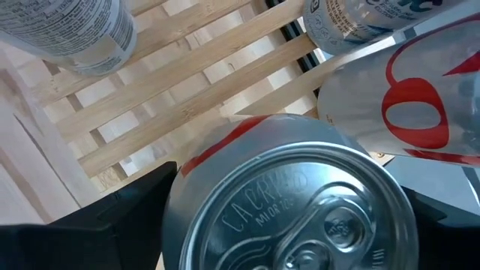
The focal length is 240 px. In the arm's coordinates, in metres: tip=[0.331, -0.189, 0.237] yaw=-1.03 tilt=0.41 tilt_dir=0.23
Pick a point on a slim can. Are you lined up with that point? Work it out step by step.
Slim can: at (399, 98)
Going straight down, the gripper lands at: (262, 174)
Offset right in the picture ≈ 0.060 m
Offset up in the picture ≈ 0.033 m
Picture right, in the arm's axes = (cos(yaw), sin(yaw)) = (cos(-1.03), sin(-1.03)) = (0.515, -0.857)
Picture up, in the arm's axes = (-sin(yaw), cos(yaw)) = (0.857, 0.515)
Move = offset right · picture right + offset up · picture up = 0.060 · (0.515, -0.857) + 0.033 · (0.857, 0.515) = (0.059, -0.034) m
Target = tip + move = (0.331, -0.189) + (0.059, -0.034) = (0.390, -0.223) m
Distance to move = √(0.059² + (-0.034)²) = 0.068 m
Lined up (within 0.02 m)? 0.068 ≥ 0.02, so no
